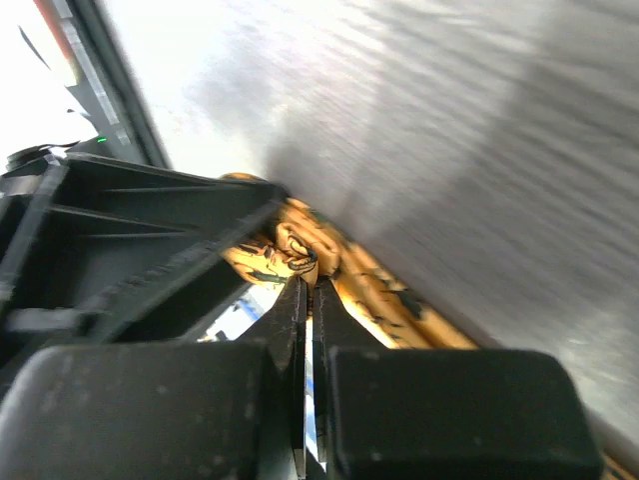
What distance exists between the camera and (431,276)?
0.111 metres

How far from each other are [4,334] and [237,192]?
8.6cm

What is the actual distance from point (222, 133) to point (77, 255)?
8.3 centimetres

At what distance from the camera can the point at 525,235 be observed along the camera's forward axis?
0.077 metres

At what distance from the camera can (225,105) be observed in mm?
162

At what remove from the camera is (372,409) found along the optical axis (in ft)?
0.102

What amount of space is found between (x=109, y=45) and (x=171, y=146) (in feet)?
0.236

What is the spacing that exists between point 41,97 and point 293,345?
80.7 centimetres

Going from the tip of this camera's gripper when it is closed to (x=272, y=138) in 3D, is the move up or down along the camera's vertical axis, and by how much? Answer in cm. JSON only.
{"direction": "up", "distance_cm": 5.5}

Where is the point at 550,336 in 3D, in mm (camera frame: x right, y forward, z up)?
(51, 86, -22)

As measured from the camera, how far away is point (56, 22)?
31.5 cm

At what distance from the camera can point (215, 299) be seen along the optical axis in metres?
0.164

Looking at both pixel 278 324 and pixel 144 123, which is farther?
pixel 144 123

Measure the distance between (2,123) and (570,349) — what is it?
0.861 meters

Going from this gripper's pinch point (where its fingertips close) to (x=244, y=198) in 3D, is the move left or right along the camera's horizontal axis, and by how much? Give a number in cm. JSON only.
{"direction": "left", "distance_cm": 2.8}

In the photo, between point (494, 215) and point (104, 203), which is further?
point (104, 203)

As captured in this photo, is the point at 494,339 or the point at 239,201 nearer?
the point at 494,339

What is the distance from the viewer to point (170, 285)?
132 millimetres

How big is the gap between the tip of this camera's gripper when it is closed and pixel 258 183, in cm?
4.7

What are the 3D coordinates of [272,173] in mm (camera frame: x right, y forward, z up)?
(-20, 163, 27)

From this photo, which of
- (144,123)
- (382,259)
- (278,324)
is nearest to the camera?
(278,324)

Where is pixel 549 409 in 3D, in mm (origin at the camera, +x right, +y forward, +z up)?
(18, 31, -14)

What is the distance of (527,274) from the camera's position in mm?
82

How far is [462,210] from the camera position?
0.285ft

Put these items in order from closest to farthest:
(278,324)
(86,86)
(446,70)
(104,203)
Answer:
(446,70), (278,324), (104,203), (86,86)

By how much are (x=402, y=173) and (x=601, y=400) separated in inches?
2.64

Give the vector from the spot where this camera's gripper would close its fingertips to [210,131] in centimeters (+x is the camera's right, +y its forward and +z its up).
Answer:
(-5.3, 4.8, 7.2)
